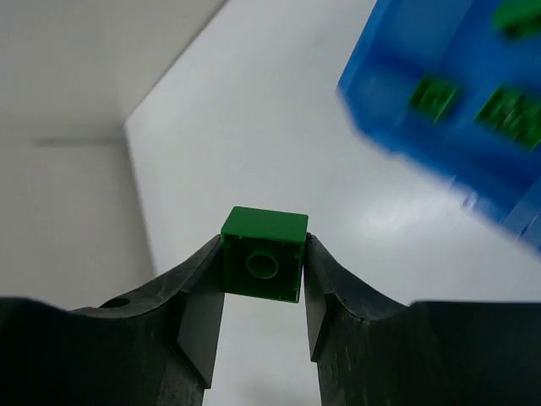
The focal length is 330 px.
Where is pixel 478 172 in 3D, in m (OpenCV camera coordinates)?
(0.160, -0.022, 0.262)

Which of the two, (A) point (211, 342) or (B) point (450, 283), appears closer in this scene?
(A) point (211, 342)

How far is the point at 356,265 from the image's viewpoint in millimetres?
380

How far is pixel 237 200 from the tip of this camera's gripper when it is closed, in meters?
0.378

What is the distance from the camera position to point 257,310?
0.516 meters

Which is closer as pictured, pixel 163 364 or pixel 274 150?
pixel 163 364

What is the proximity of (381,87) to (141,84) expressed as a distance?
1.845 ft

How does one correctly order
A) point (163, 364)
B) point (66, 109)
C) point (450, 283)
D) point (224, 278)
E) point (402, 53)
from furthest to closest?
point (66, 109) → point (450, 283) → point (402, 53) → point (224, 278) → point (163, 364)

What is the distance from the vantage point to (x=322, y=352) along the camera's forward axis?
0.081m

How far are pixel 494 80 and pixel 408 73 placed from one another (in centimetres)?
6.7

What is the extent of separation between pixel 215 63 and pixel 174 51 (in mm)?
118

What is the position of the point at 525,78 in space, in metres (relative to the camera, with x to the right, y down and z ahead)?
(0.190, -0.094, 0.252)

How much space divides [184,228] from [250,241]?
54.7 centimetres

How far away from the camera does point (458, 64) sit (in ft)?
0.931

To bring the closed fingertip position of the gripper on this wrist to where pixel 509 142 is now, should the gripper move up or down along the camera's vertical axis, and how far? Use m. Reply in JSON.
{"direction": "up", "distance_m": 0.063}

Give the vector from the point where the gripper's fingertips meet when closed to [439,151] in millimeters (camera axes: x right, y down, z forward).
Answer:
(141, -60, 127)

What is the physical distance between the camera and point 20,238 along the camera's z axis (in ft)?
2.198

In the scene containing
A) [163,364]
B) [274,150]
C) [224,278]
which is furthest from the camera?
[274,150]

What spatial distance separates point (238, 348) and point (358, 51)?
503 millimetres

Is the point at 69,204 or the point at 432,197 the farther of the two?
the point at 69,204

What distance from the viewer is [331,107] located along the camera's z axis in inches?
15.03

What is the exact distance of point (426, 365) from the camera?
33 mm

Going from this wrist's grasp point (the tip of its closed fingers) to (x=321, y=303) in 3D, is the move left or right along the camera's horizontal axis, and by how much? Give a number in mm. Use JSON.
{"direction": "right", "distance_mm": 17}

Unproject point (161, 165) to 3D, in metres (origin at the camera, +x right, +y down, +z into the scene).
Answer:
(-0.244, -0.073, 0.691)

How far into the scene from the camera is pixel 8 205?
669mm

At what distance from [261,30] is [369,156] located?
0.238 metres

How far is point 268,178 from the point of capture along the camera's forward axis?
1.534ft
